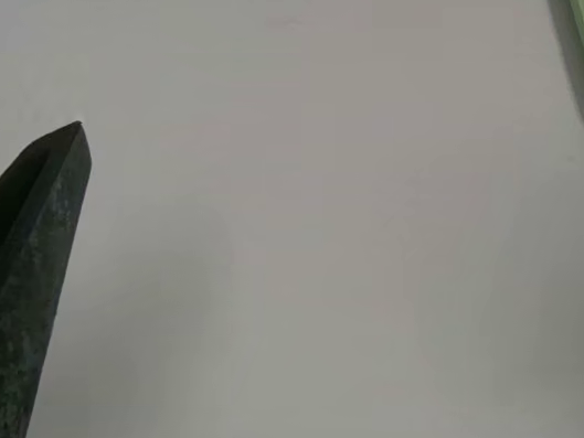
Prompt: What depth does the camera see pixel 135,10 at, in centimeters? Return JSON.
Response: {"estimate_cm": 35.6}

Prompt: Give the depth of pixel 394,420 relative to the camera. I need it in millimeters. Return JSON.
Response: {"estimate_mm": 292}

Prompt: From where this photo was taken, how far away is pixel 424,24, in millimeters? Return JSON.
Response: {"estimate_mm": 355}

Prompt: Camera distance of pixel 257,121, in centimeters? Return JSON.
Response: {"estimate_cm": 33.6}

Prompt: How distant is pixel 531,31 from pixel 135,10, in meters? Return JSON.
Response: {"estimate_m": 0.201}

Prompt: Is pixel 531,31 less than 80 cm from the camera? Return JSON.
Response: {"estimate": true}

